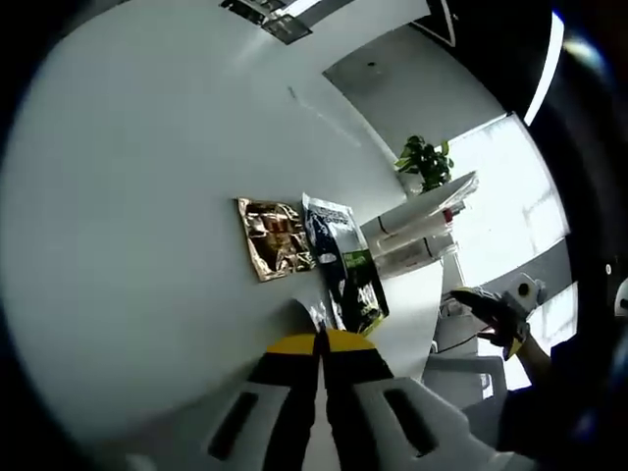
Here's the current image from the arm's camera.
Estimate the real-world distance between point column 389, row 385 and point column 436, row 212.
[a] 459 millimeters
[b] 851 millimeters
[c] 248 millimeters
[c] 248 millimeters
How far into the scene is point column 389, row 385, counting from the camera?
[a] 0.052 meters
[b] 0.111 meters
[a] 0.052 meters
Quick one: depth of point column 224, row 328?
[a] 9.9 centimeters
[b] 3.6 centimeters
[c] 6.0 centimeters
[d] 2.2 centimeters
[a] 9.9 centimeters
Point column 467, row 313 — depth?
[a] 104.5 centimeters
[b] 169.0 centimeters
[b] 169.0 centimeters
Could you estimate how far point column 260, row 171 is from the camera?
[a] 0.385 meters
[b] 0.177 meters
[b] 0.177 meters
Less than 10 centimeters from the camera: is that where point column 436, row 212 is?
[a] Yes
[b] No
[b] No
